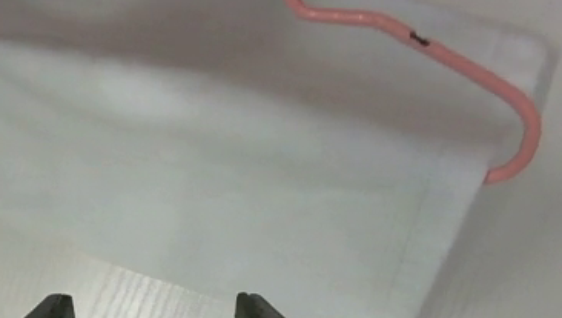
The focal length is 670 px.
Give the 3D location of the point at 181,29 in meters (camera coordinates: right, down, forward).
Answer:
(-0.055, -0.070, 0.368)

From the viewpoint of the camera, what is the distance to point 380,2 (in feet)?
1.177

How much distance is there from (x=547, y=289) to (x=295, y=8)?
0.180m

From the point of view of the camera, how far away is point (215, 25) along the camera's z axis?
0.367 metres

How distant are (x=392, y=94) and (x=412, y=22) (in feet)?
0.124

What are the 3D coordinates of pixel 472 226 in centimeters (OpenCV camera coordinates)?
(8.8, 3.3, 33.1)

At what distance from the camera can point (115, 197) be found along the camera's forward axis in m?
0.349

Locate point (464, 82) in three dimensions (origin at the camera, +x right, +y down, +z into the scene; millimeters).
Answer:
(85, -35, 345)

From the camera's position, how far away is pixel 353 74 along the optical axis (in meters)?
0.352

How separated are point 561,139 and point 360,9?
113 mm

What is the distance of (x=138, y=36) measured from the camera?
0.364 meters

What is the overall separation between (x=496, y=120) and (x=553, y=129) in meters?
0.025

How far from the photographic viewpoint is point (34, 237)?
13.96 inches

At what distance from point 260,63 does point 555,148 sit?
14.5cm

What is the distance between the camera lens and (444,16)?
35.3cm

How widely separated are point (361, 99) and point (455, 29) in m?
0.055

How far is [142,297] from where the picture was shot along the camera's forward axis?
340mm

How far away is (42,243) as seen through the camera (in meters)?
0.353
